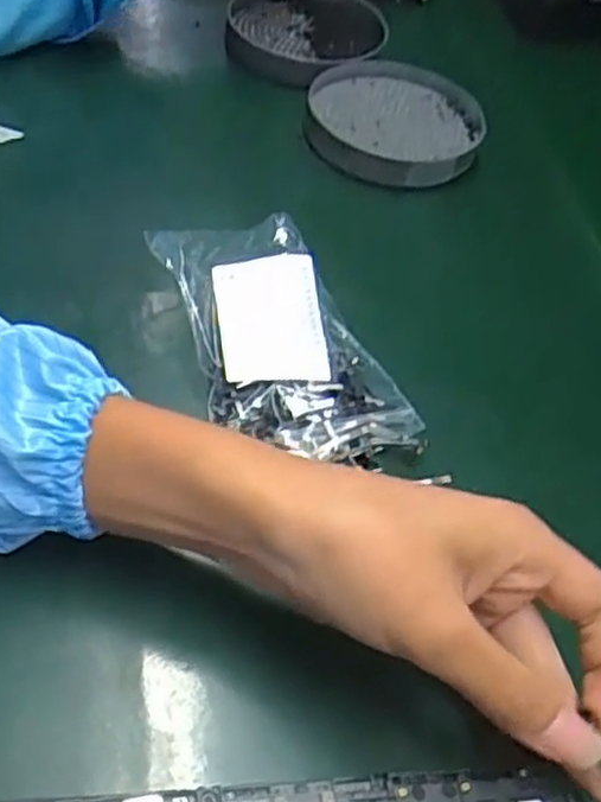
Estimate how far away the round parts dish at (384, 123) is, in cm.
53.6
